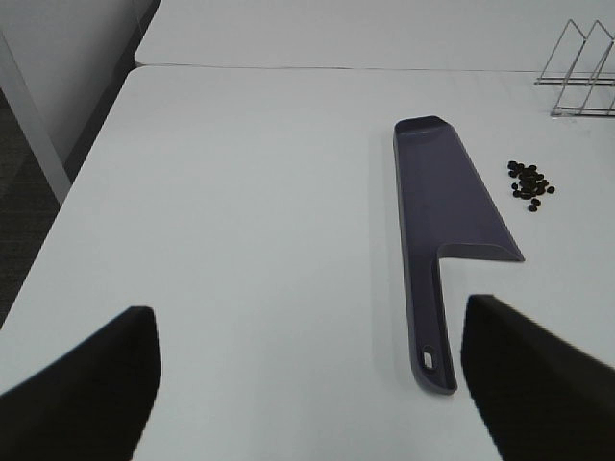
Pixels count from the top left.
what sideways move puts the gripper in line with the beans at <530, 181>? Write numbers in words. Right by twenty-four centimetres
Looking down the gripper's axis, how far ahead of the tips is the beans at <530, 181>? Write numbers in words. Thirty-six centimetres
